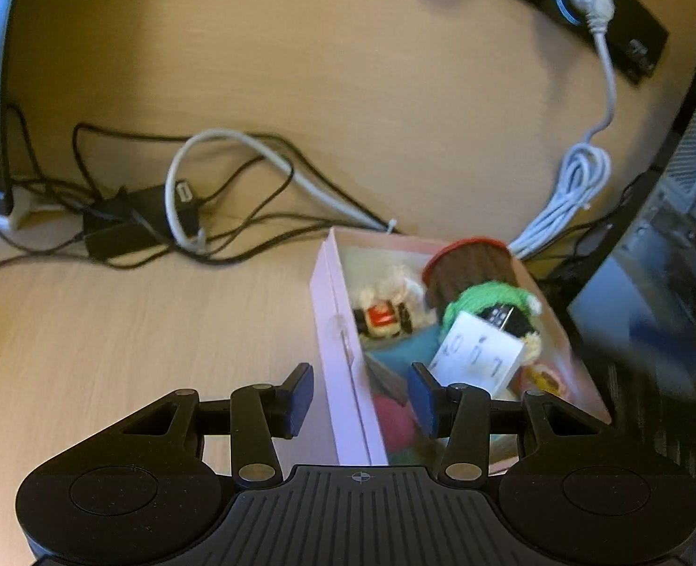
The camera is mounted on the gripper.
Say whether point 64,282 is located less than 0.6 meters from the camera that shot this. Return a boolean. True
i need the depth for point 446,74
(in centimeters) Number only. 26.5
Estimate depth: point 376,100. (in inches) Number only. 11.1
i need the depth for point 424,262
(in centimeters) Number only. 30.8
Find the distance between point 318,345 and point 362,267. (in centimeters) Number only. 7.4
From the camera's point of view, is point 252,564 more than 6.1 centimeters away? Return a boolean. False
